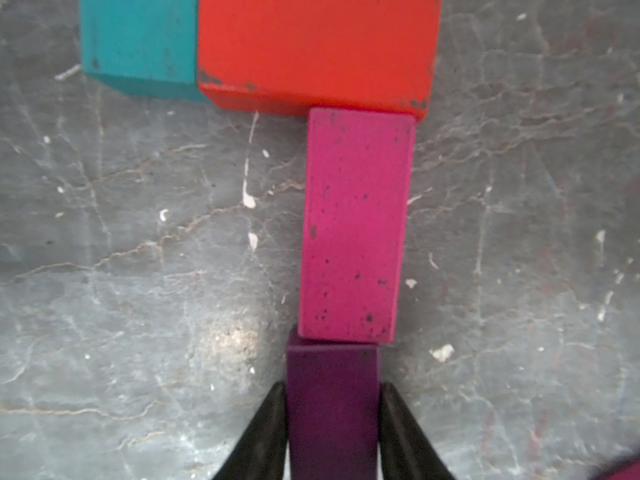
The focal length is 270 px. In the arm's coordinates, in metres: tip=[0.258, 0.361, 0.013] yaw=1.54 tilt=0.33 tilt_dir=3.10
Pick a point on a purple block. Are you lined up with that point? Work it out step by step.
Purple block: at (334, 365)
Going straight down, the gripper lands at: (338, 393)
Error right in the picture ≈ -0.002 m
Error up in the picture ≈ 0.018 m
Picture right, in the arm's axes = (cos(yaw), sin(yaw)) = (cos(1.54), sin(1.54)) = (0.031, 1.000)
Picture up, in the arm's axes = (-sin(yaw), cos(yaw)) = (-1.000, 0.031)
Move = error right × picture right + error up × picture up = -0.002 × (0.031, 1.000) + 0.018 × (-1.000, 0.031) = (-0.018, -0.001) m
Target = tip + move = (0.258, 0.361) + (-0.018, -0.001) = (0.240, 0.360) m
Distance to move = √((-0.018)² + (-0.001)²) = 0.018 m
Lined up (within 0.02 m)? 0.018 < 0.02, so yes
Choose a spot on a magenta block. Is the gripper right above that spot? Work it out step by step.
Magenta block: at (355, 225)
Going straight down, the gripper lands at: (338, 393)
Error right in the picture ≈ 0.003 m
Error up in the picture ≈ 0.057 m
Picture right, in the arm's axes = (cos(yaw), sin(yaw)) = (cos(1.54), sin(1.54)) = (0.031, 1.000)
Picture up, in the arm's axes = (-sin(yaw), cos(yaw)) = (-1.000, 0.031)
Move = error right × picture right + error up × picture up = 0.003 × (0.031, 1.000) + 0.057 × (-1.000, 0.031) = (-0.057, 0.005) m
Target = tip + move = (0.258, 0.361) + (-0.057, 0.005) = (0.201, 0.366) m
Distance to move = √((-0.057)² + 0.005²) = 0.057 m
Lined up (within 0.02 m)? 0.057 ≥ 0.02, so no
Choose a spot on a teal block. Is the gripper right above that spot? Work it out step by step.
Teal block: at (138, 40)
Going straight down, the gripper lands at: (338, 393)
Error right in the picture ≈ -0.050 m
Error up in the picture ≈ 0.099 m
Picture right, in the arm's axes = (cos(yaw), sin(yaw)) = (cos(1.54), sin(1.54)) = (0.031, 1.000)
Picture up, in the arm's axes = (-sin(yaw), cos(yaw)) = (-1.000, 0.031)
Move = error right × picture right + error up × picture up = -0.050 × (0.031, 1.000) + 0.099 × (-1.000, 0.031) = (-0.101, -0.047) m
Target = tip + move = (0.258, 0.361) + (-0.101, -0.047) = (0.157, 0.314) m
Distance to move = √((-0.101)² + (-0.047)²) = 0.111 m
Lined up (within 0.02 m)? 0.111 ≥ 0.02, so no
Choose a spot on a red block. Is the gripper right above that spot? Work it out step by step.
Red block: at (317, 50)
Going straight down, the gripper lands at: (338, 393)
Error right in the picture ≈ -0.006 m
Error up in the picture ≈ 0.097 m
Picture right, in the arm's axes = (cos(yaw), sin(yaw)) = (cos(1.54), sin(1.54)) = (0.031, 1.000)
Picture up, in the arm's axes = (-sin(yaw), cos(yaw)) = (-1.000, 0.031)
Move = error right × picture right + error up × picture up = -0.006 × (0.031, 1.000) + 0.097 × (-1.000, 0.031) = (-0.097, -0.003) m
Target = tip + move = (0.258, 0.361) + (-0.097, -0.003) = (0.161, 0.358) m
Distance to move = √((-0.097)² + (-0.003)²) = 0.097 m
Lined up (within 0.02 m)? 0.097 ≥ 0.02, so no
